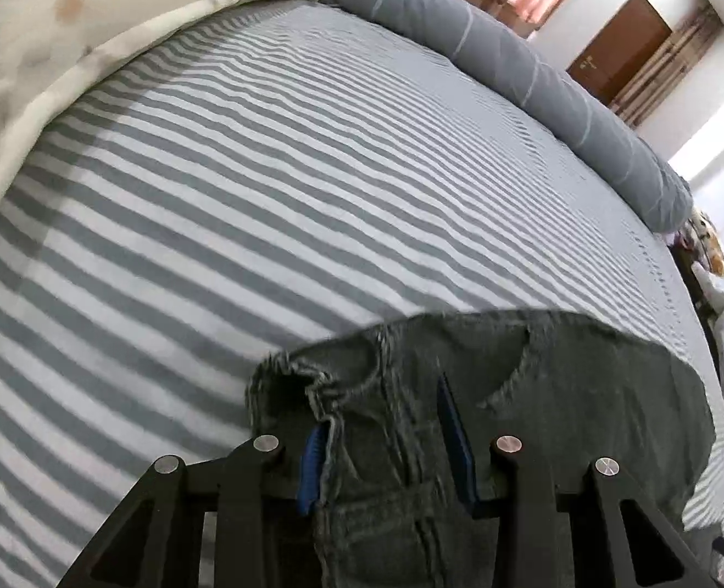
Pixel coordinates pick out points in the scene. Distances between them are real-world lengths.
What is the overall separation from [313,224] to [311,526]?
13.8cm

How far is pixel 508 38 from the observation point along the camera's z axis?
0.54 metres

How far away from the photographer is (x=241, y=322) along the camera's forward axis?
128 mm

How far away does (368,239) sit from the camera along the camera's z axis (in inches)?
7.21

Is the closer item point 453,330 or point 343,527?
point 343,527

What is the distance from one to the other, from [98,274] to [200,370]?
0.06 meters

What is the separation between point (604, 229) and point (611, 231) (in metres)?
0.04

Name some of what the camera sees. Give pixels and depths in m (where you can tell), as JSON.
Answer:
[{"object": "floral pillow", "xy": [71, 29]}, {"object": "long grey bolster", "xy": [494, 57], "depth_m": 0.553}]

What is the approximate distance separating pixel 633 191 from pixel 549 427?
3.153 feet

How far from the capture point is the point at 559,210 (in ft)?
1.20

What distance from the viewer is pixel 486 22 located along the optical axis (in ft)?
1.74

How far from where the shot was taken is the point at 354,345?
0.14m

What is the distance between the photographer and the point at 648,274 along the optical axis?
48.7 centimetres

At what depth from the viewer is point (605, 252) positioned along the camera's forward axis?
38.5cm

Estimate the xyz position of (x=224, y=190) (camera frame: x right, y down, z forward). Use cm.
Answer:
(-7.0, -5.2, 15.6)

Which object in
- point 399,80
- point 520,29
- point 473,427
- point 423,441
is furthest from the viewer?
point 520,29

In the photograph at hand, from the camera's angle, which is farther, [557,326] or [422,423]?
[557,326]

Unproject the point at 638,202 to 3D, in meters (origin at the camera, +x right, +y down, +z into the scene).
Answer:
(0.833, -0.278, 0.745)
